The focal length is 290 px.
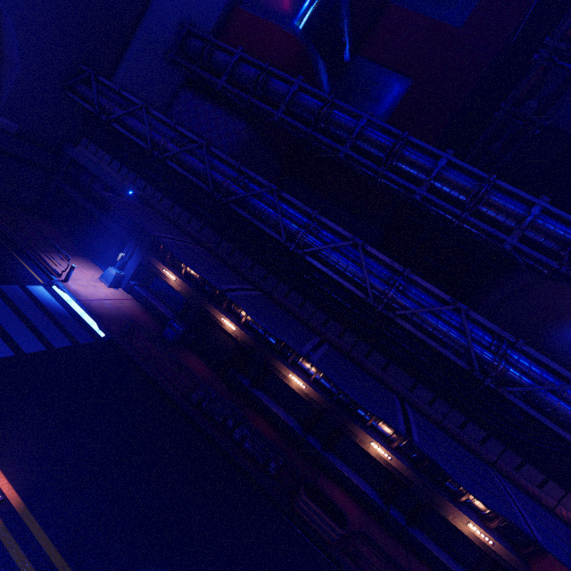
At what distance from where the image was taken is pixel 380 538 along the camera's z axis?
13.0 m

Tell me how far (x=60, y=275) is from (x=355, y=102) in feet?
90.2

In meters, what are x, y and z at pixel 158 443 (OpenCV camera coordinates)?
(-4.79, 5.97, 10.76)

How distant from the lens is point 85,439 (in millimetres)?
9336

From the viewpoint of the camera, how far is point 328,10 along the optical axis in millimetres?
20875

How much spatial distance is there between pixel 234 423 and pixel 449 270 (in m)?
29.7

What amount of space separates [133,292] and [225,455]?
471 inches

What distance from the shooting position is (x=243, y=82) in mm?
19438

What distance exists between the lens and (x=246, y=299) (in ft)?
40.8

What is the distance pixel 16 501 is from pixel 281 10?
1158 inches

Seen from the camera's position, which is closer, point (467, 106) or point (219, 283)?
point (219, 283)

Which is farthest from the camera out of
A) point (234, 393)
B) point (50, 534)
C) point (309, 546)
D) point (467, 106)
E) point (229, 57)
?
point (467, 106)

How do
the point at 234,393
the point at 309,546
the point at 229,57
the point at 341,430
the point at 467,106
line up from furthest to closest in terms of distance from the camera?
the point at 467,106
the point at 229,57
the point at 234,393
the point at 341,430
the point at 309,546

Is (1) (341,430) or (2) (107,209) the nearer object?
(1) (341,430)

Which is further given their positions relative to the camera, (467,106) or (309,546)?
(467,106)

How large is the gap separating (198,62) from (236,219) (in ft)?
41.6

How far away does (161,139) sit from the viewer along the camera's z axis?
54.2 ft

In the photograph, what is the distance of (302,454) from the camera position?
1489 centimetres

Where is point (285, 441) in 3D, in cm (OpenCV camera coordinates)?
(2, 822, 1507)

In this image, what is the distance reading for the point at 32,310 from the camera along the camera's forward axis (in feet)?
42.1

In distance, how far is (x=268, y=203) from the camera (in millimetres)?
15469

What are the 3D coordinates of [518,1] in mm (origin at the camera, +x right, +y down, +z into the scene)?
(18706, -22783, 22891)

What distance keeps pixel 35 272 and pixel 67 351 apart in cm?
643
